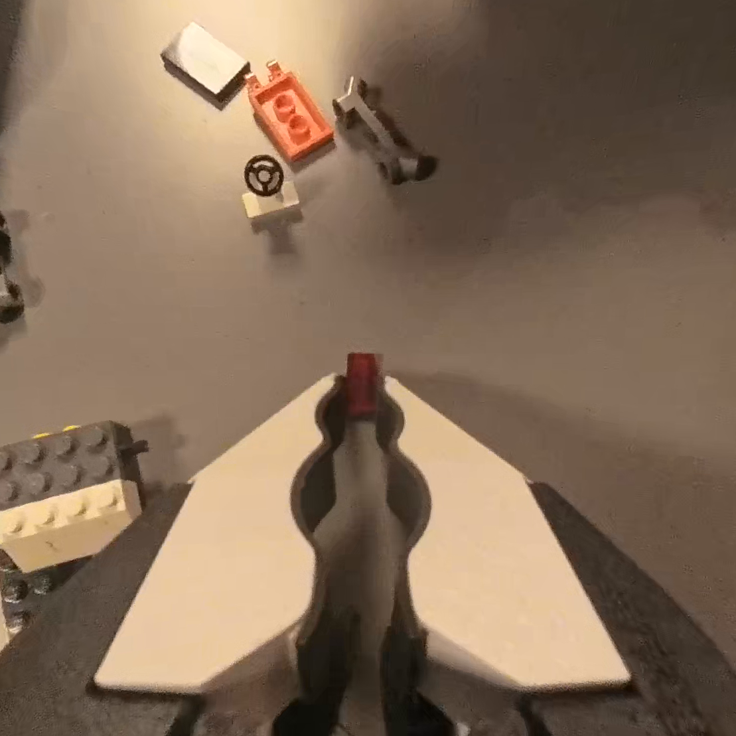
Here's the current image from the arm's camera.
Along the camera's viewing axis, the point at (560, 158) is 7.0 in out.
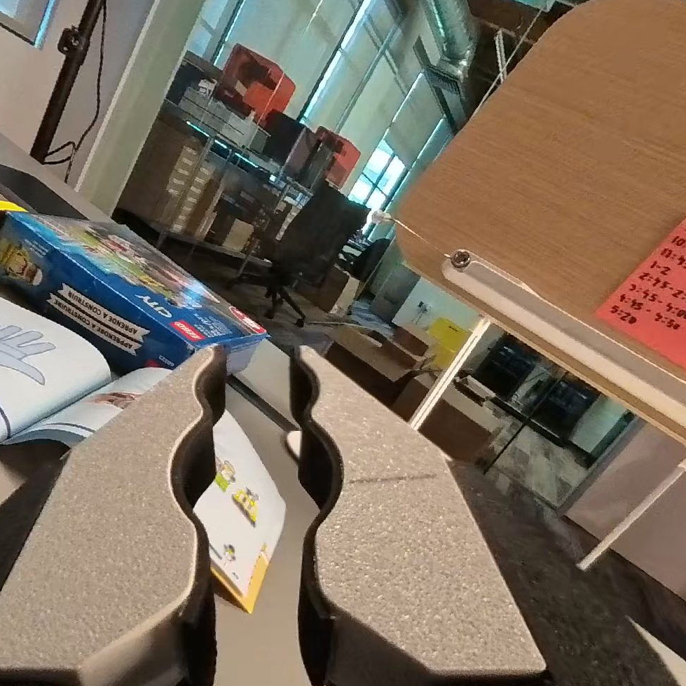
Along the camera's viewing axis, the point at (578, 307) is 14.5 in out.
